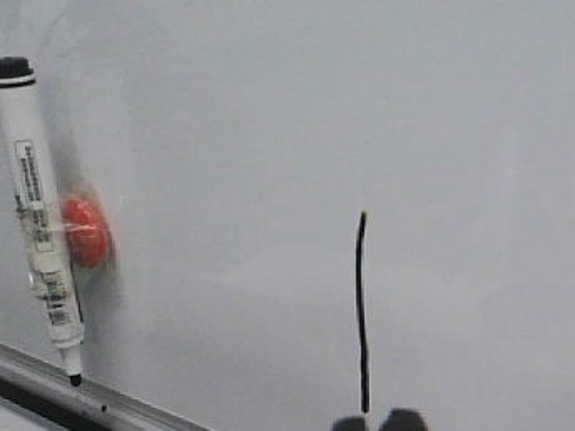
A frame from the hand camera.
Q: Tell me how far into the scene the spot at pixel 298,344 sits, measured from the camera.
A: That's 11.4 in.
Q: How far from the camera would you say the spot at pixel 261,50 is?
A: About 10.1 in.
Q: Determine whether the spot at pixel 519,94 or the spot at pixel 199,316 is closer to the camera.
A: That would be the spot at pixel 519,94.
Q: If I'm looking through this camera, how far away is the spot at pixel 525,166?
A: The camera is 8.2 in from the spot at pixel 525,166.
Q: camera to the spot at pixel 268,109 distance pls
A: The depth is 10.4 in.
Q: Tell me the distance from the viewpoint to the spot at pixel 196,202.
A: Approximately 11.9 in.
